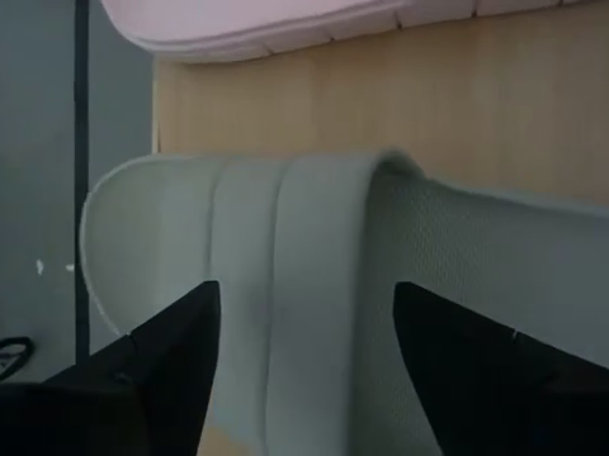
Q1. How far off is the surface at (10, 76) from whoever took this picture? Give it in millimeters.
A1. 1605 millimeters

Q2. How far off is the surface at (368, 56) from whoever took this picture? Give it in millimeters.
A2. 162 millimeters

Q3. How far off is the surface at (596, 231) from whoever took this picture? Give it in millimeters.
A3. 139 millimeters

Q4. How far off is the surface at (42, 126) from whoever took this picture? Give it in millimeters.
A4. 1551 millimeters

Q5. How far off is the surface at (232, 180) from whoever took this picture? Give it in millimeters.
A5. 124 millimeters

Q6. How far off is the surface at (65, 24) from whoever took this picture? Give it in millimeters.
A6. 1510 millimeters

